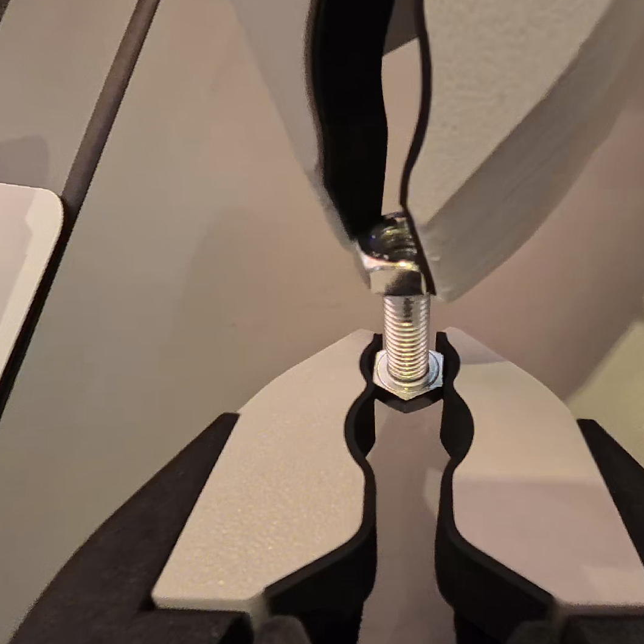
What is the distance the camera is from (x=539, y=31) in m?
0.049

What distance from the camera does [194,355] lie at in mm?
260

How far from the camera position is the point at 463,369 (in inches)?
4.13

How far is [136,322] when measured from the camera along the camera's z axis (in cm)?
28.8

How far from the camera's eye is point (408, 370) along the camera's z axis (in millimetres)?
104

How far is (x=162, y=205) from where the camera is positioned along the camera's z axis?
0.306 m

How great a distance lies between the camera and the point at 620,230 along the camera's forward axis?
171 millimetres

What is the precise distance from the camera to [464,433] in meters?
0.090

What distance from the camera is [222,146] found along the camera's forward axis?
0.296 metres
